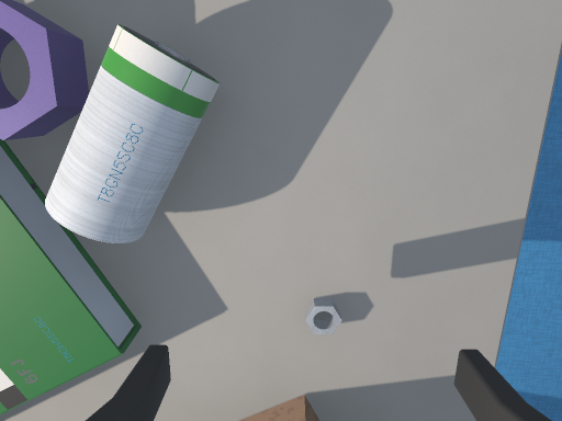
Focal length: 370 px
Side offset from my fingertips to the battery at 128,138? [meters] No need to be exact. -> From here, 0.05 meters to the left.
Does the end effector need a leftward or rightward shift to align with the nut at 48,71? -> From what I can see, left.
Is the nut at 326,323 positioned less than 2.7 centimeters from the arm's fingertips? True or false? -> false
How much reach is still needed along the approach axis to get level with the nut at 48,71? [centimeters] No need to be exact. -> 2 centimeters more.
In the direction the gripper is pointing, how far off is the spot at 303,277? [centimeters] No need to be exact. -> About 4 centimeters, forward only.
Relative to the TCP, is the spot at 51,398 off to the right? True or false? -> false
